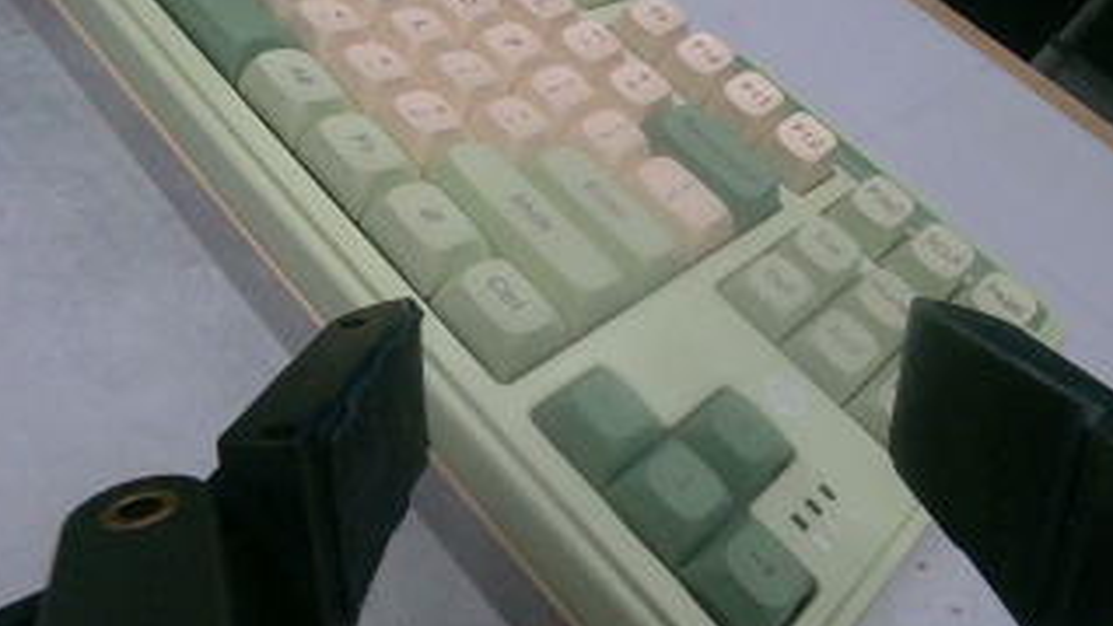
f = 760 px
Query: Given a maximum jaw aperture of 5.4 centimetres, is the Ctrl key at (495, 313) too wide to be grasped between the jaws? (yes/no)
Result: no
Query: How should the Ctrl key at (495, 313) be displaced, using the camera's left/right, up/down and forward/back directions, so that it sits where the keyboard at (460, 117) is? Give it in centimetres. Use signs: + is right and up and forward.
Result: -1.3, +4.7, +3.6
